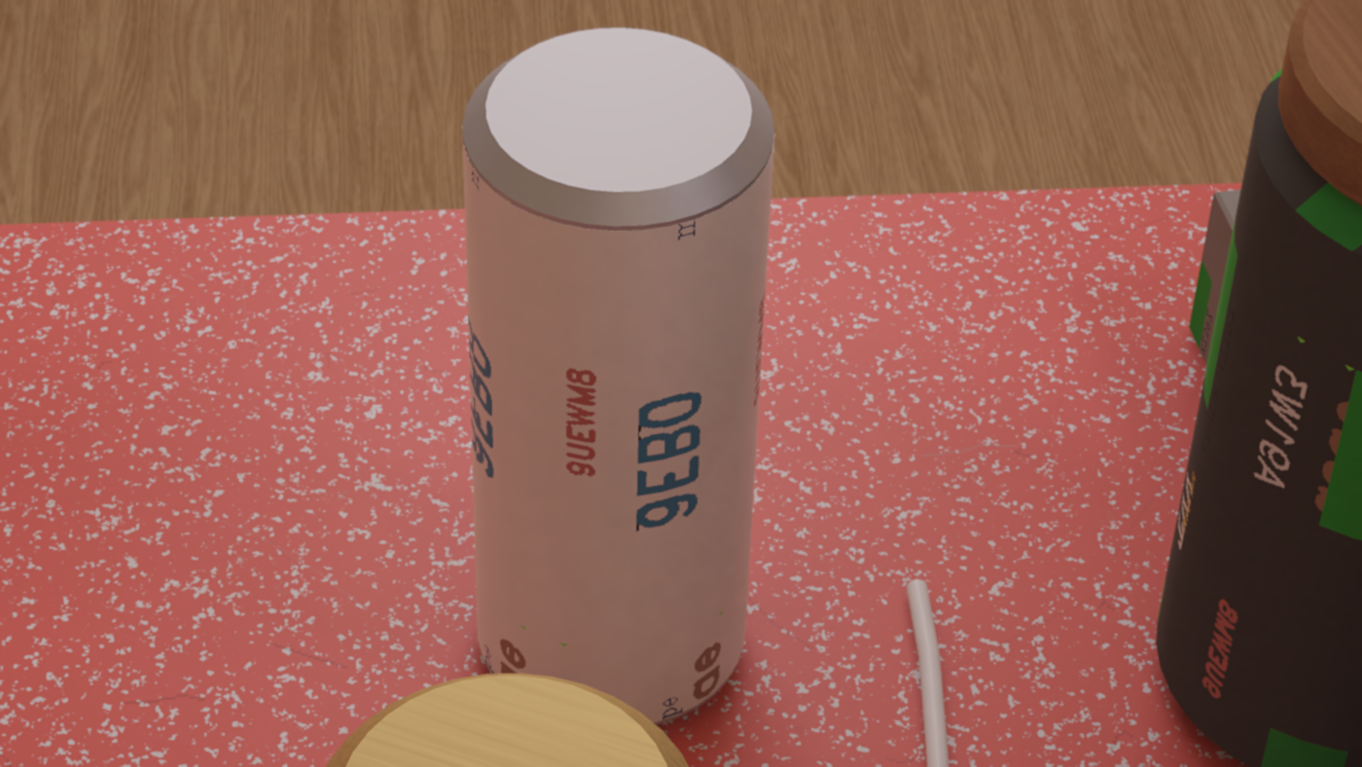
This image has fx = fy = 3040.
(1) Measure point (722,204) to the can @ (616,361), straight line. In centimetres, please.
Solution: 3.5 centimeters
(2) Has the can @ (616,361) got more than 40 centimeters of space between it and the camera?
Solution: yes
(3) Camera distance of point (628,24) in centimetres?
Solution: 234.0 centimeters
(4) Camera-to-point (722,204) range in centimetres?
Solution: 50.3 centimeters
